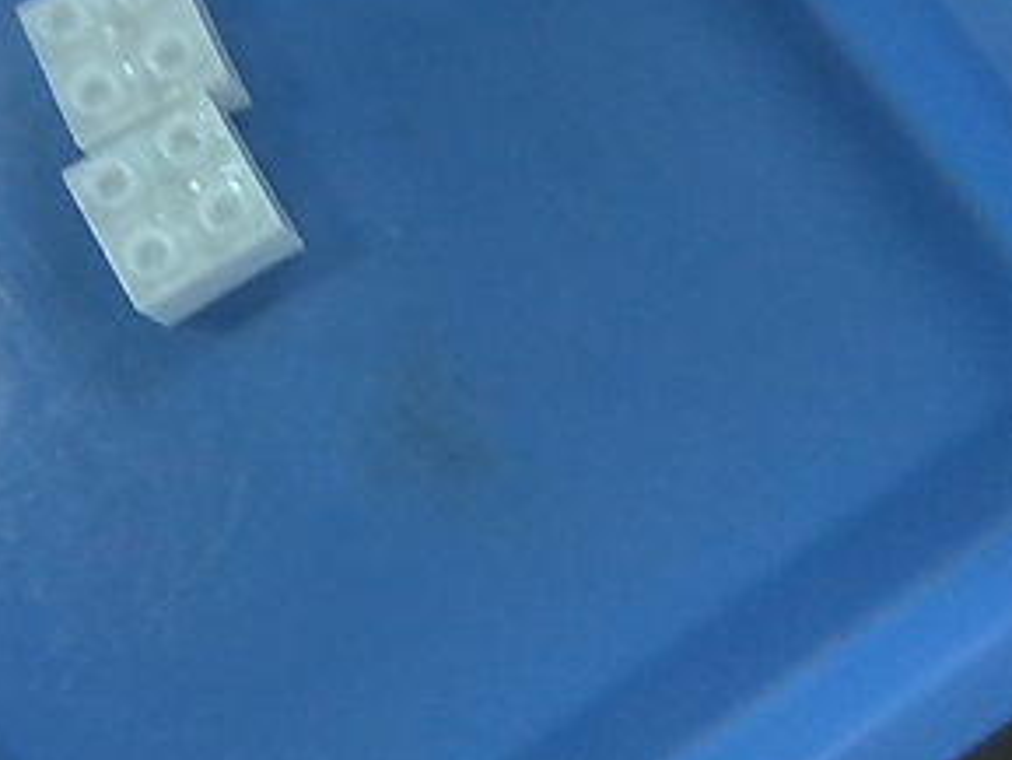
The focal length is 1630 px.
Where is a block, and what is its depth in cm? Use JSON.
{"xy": [176, 204], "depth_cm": 31.0}
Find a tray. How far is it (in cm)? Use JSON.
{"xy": [754, 376], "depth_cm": 31.4}
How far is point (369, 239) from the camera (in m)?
0.325
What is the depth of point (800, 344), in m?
0.314
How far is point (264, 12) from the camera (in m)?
0.335
